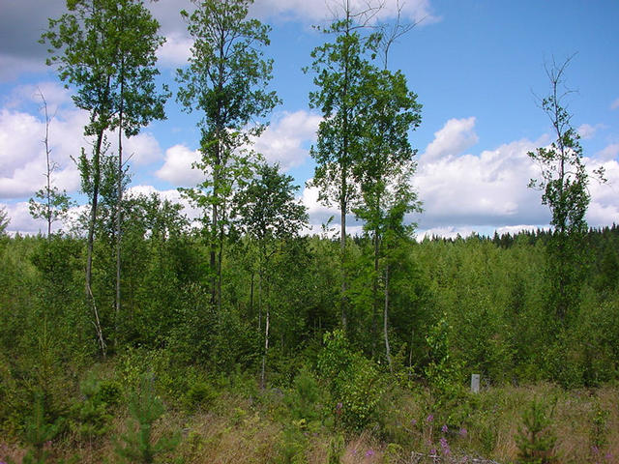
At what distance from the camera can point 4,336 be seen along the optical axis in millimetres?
15945

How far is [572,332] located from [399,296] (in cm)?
788

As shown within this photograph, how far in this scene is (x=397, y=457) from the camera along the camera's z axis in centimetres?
541

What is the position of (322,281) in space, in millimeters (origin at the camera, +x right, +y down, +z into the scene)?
(776, 2960, 21766)

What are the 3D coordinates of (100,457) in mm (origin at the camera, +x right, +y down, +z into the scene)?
(-2637, 2844, 4613)

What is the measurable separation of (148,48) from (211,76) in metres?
3.15

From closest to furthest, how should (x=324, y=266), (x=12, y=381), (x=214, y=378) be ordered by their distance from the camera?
(x=12, y=381) → (x=214, y=378) → (x=324, y=266)

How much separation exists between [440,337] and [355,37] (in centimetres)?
1532

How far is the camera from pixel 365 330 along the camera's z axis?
1933cm

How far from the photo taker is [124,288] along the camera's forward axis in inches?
712

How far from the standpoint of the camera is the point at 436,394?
20.9 feet

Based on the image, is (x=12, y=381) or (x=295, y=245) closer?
(x=12, y=381)

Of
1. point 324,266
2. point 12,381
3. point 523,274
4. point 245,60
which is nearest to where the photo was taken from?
point 12,381

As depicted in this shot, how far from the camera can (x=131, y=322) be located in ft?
54.5

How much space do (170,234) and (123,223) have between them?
4423 millimetres

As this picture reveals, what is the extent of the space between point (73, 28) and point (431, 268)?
40218mm

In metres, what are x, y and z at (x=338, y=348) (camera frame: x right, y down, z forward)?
(0.65, 2.58, 8.12)

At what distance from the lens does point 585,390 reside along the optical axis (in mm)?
13859

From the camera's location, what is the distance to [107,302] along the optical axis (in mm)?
17625

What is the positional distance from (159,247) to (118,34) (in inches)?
372

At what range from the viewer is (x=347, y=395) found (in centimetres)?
648

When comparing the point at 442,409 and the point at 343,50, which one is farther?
the point at 343,50

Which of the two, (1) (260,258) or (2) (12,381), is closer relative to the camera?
(2) (12,381)
